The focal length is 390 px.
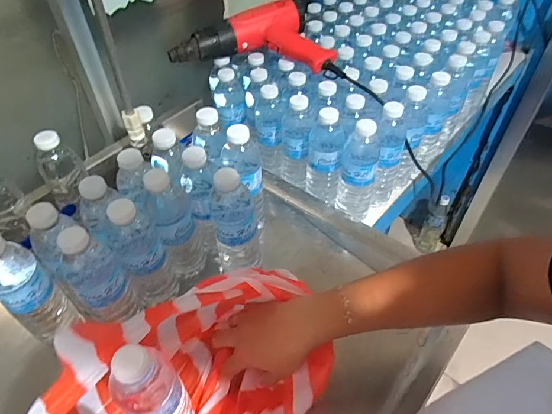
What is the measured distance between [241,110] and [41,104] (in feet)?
1.254

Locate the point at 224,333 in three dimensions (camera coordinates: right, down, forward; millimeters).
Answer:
(-63, 155, 468)

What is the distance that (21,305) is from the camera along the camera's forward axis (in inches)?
17.61

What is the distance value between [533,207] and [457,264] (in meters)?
1.900

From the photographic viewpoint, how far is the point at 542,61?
42.79 inches

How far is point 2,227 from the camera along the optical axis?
52.2 centimetres

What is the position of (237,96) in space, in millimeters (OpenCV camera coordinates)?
(-76, -216, 761)

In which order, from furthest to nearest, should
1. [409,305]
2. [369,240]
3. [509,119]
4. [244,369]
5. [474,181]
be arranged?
1. [474,181]
2. [509,119]
3. [369,240]
4. [244,369]
5. [409,305]

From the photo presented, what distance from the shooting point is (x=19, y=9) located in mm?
684

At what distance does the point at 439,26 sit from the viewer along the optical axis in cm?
85.8

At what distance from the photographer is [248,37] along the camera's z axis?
2.371 ft

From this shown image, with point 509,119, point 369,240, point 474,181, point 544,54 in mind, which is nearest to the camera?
point 369,240

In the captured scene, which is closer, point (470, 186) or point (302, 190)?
point (302, 190)

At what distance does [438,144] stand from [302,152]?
309mm

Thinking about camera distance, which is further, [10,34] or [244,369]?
[10,34]

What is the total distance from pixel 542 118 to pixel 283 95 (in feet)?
6.548

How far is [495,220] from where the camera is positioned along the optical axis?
76.63 inches

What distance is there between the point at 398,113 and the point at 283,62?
9.53 inches

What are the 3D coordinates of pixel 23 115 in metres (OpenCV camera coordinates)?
(-0.474, -0.172, 0.706)

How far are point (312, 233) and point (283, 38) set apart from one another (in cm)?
36.5

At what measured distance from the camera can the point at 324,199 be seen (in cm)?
71.3

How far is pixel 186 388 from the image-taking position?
48.3 centimetres

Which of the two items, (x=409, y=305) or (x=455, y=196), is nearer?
(x=409, y=305)
